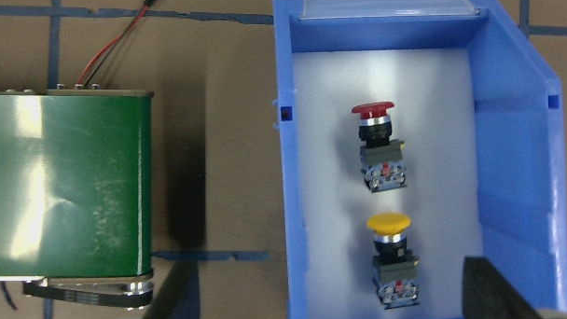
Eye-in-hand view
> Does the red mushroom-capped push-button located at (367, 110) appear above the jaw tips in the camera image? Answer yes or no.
yes
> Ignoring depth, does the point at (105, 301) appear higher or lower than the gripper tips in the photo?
lower
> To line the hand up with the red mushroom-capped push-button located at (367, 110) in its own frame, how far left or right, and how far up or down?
right 50 mm / up 35 mm
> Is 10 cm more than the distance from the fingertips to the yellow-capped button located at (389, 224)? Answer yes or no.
no
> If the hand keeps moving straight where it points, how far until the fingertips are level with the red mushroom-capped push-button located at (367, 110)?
225 mm
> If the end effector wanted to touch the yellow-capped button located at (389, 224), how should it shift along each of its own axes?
right 69 mm / down 64 mm / forward 215 mm
